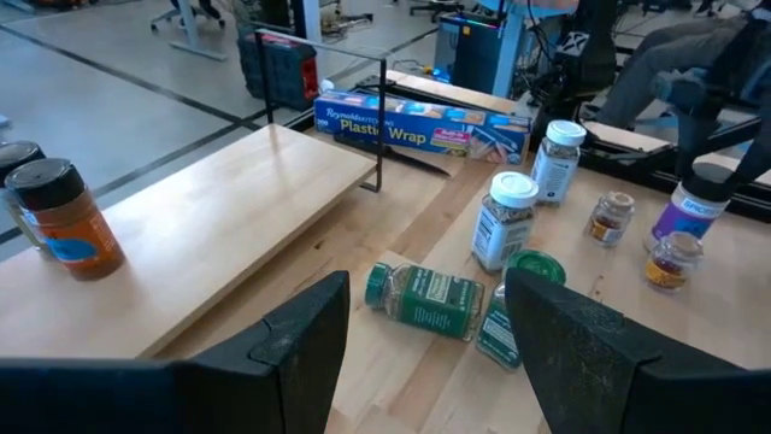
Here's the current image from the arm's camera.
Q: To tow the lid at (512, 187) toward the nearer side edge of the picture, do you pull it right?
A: yes
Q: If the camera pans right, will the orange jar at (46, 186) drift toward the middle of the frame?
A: no
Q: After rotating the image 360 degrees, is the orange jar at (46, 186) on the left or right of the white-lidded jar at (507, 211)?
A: left
